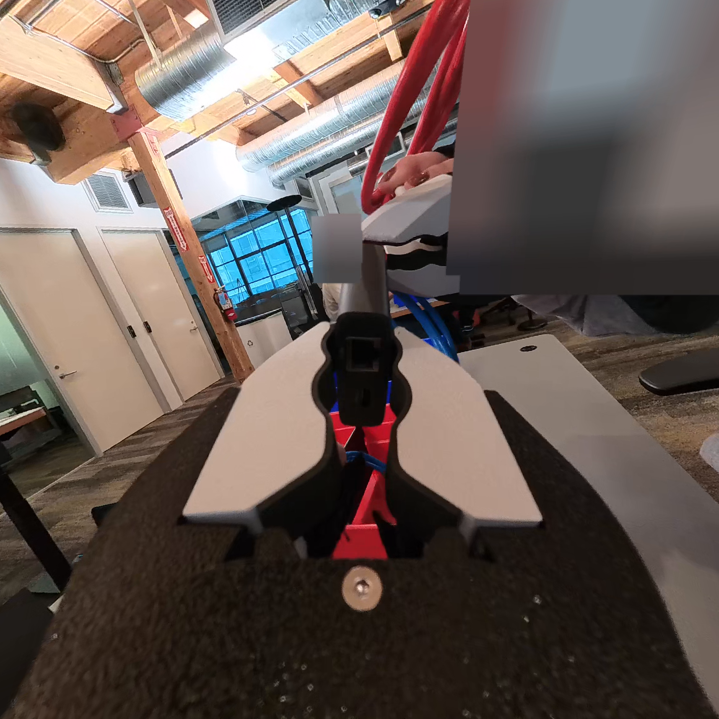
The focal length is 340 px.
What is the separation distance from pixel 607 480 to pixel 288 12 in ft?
9.554

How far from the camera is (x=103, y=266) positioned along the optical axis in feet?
13.155

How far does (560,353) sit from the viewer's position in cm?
67.9

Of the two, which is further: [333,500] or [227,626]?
[333,500]

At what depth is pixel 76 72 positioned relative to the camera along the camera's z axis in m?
2.766

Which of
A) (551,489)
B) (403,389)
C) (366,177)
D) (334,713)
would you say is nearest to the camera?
(334,713)

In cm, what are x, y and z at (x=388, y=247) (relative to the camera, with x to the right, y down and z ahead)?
(1.8, -6.9, 20.5)

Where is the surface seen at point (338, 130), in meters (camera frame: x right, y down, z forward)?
(-0.270, -3.173, 4.573)

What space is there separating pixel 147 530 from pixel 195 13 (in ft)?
12.106

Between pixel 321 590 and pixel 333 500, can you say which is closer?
pixel 321 590

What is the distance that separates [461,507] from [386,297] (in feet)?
0.242

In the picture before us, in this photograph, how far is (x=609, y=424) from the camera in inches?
17.12

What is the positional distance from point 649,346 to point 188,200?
549.0 cm

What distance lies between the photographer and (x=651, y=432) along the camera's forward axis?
1360mm

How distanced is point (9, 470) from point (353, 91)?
628.0cm

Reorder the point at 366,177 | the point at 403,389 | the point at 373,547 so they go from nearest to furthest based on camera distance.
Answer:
the point at 403,389 → the point at 366,177 → the point at 373,547

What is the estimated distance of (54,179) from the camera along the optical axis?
3.663m

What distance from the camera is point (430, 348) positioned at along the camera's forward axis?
0.111m

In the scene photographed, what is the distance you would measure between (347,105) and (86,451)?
519.5 cm

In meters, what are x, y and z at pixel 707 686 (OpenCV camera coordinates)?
(0.203, 0.189, 0.200)

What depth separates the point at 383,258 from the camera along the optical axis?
13.8 centimetres

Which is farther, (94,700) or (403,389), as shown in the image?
(403,389)

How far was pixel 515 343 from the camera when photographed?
2.679 feet
